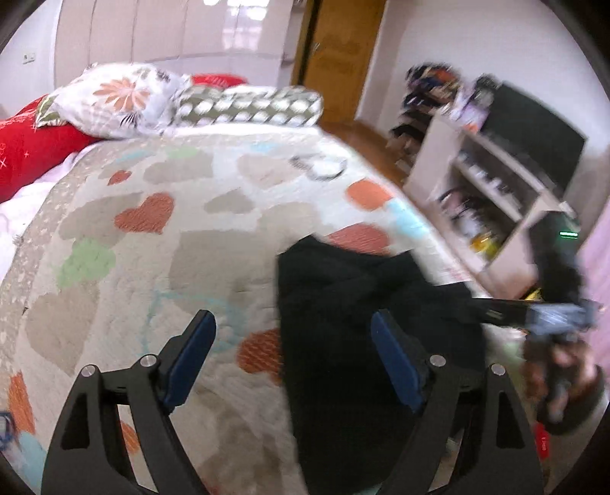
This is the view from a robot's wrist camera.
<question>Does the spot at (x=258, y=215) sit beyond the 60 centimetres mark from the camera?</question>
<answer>Nope</answer>
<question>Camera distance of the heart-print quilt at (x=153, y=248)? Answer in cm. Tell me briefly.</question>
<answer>Roughly 23.5 centimetres from the viewpoint.</answer>
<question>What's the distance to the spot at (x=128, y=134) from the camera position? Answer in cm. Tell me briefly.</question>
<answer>About 42.1 centimetres from the camera.</answer>
